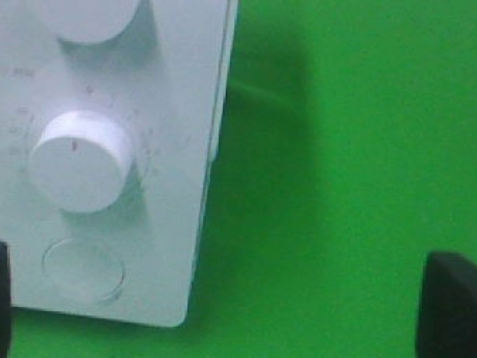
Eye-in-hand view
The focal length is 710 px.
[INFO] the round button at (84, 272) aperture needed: 3.5 centimeters
